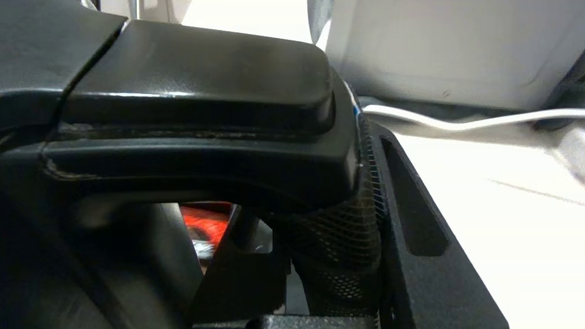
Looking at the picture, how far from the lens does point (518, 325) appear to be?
34.9cm

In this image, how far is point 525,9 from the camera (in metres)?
0.424

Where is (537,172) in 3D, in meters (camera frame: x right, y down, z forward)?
(0.337, 0.011, 0.506)

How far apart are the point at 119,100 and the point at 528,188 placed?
21.44 inches

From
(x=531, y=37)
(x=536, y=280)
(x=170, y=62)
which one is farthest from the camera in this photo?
(x=531, y=37)

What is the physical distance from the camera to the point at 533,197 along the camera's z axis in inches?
18.61

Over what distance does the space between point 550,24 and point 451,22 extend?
0.124 m

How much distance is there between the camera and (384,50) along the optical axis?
1.525 feet

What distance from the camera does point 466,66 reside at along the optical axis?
1.584 feet

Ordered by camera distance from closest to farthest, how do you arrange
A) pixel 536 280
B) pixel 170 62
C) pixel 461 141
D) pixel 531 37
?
1. pixel 170 62
2. pixel 536 280
3. pixel 531 37
4. pixel 461 141

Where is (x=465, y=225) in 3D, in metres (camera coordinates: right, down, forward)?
(0.199, 0.070, 0.427)

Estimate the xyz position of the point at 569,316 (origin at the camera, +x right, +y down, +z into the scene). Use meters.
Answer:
(0.271, 0.149, 0.364)

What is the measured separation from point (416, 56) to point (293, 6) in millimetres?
365

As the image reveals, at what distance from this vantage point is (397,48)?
46.2 centimetres

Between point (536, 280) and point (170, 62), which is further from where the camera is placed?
point (536, 280)

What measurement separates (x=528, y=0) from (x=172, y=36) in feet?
1.582

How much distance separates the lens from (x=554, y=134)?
0.559 m

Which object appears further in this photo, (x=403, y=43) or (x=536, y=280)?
(x=403, y=43)

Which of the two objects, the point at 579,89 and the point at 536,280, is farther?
the point at 579,89

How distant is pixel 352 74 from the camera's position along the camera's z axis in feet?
1.608

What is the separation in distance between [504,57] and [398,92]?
14.0cm

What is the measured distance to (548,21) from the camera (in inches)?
17.16

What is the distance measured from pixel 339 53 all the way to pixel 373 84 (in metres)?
0.070
